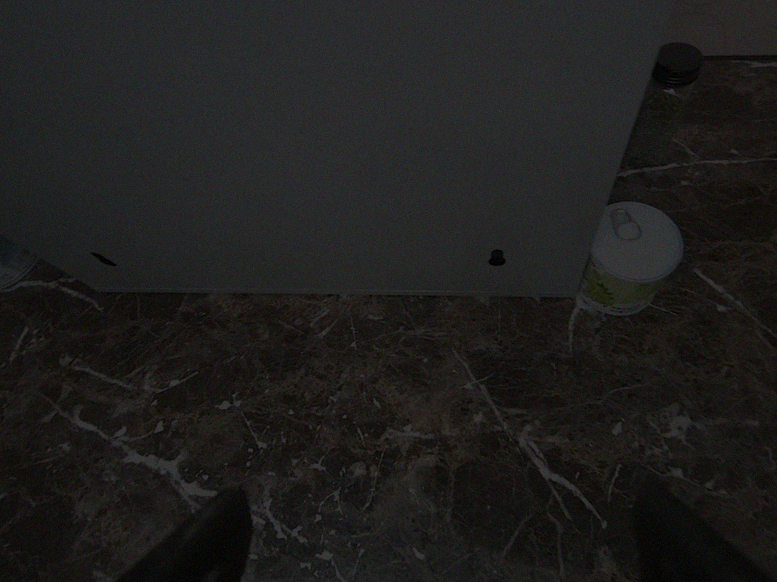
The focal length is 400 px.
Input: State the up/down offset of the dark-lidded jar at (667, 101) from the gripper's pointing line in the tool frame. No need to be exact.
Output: It's 59 mm up.
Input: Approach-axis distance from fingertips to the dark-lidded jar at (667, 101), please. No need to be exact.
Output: It's 346 mm.
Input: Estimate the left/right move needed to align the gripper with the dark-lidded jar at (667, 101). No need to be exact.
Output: Should be 221 mm right.
